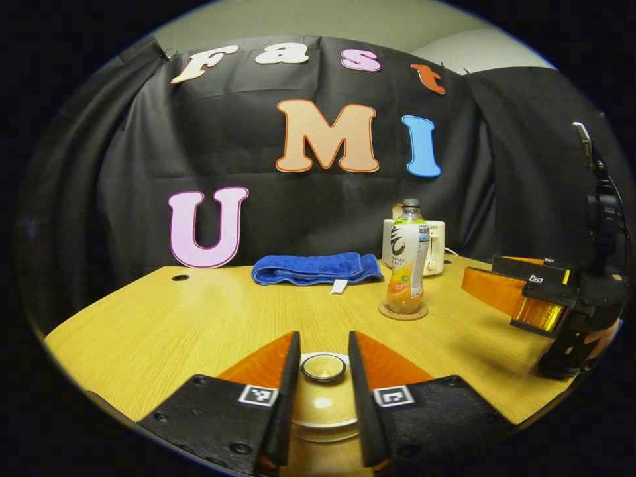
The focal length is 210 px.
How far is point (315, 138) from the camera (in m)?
0.622
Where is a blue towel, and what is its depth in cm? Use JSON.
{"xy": [304, 270], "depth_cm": 50.1}
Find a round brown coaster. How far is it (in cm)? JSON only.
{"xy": [422, 310], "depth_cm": 29.0}
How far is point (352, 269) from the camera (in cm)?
52.9
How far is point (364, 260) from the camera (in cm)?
60.0
